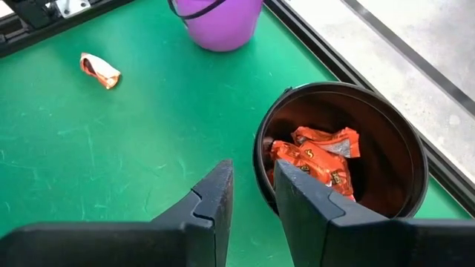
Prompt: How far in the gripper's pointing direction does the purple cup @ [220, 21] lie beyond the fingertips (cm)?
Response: 25.0 cm.

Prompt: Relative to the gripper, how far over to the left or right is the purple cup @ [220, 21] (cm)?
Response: Left by 3.2 cm.

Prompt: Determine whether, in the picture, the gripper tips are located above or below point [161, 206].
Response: Above.

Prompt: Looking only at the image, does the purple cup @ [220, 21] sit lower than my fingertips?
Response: No.

